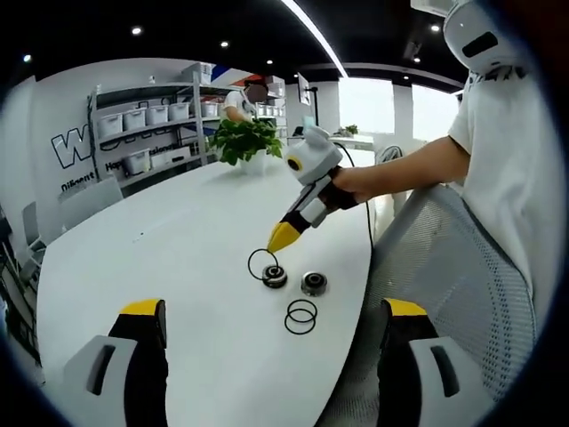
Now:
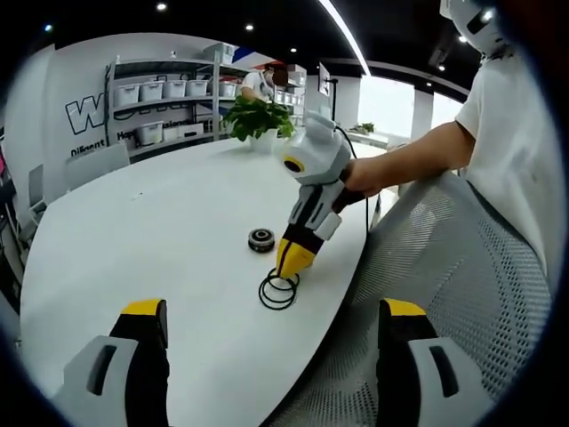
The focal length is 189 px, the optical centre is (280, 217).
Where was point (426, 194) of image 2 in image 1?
[423, 209]
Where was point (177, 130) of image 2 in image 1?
[164, 156]
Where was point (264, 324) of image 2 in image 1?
[293, 354]
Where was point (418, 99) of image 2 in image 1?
[397, 93]
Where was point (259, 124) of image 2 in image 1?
[248, 147]
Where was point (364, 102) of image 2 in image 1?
[344, 105]
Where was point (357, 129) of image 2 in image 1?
[341, 133]
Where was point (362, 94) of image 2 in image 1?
[341, 97]
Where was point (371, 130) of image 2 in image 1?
[355, 132]
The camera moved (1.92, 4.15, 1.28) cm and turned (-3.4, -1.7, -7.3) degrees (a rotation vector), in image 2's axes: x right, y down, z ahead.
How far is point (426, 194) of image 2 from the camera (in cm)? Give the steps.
Same point in image 1: (423, 209)
Lens distortion: too large to triangulate
Depth ≈ 24.5 cm
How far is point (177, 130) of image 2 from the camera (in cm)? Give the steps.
Same point in image 1: (164, 156)
Lens distortion: too large to triangulate
Depth ≈ 212.3 cm
